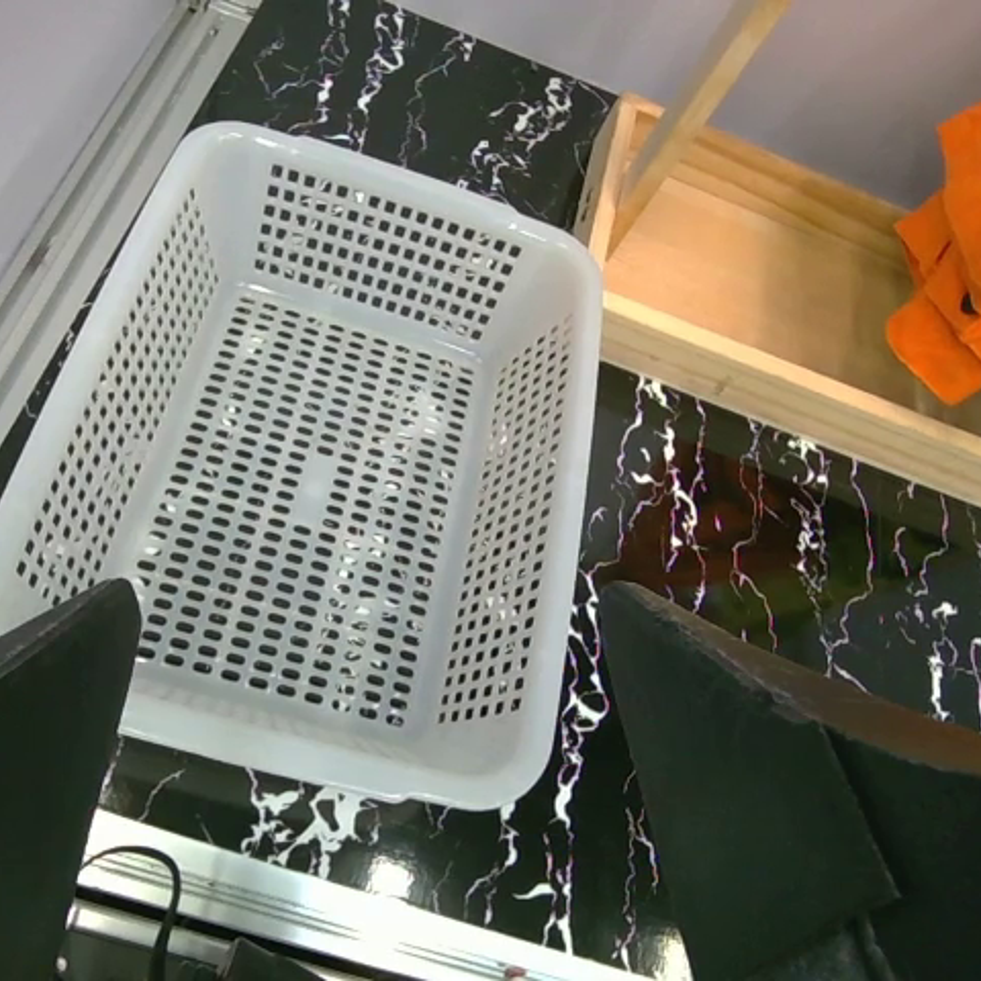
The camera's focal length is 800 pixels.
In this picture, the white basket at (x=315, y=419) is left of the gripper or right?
left
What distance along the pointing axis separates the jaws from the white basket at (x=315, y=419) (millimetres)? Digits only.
293
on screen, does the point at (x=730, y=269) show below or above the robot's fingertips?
above
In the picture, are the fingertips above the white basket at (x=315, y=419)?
no
